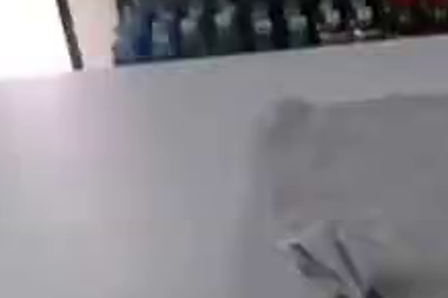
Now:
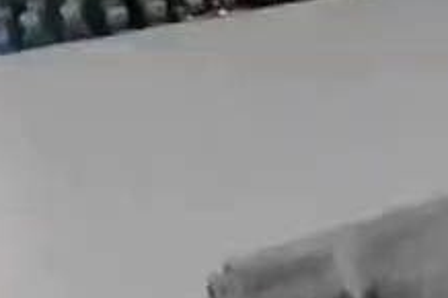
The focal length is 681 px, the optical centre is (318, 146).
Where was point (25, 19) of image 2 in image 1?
[185, 24]
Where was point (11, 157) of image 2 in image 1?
[144, 148]
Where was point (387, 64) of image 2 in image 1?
out of view
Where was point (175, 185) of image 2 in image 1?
[257, 185]
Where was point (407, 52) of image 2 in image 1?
out of view
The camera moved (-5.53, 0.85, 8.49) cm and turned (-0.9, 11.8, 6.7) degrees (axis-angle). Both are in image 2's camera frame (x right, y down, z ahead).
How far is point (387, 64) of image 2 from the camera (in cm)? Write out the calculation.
Match in image 1: out of view, so can't triangulate
Depth by eye ≈ 45.1 cm
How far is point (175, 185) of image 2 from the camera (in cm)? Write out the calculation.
Match in image 1: (257, 185)
Lens distortion: small
With the camera's turn undone = (257, 185) rotated by (0.9, -11.8, -6.7) degrees = (116, 191)
Disparity in x = 116 - 175 = -59 px
Pixels from centre = 116 - 318 = -202 px
Depth = (focal length * move right - pixels from centre * move ahead) / disparity = (681 * (-5.53) - (-202) * 8.49) / (-59) = (-3765.93 - (-1714.98)) / (-59) = -2050.95 / (-59) = 34.8 cm
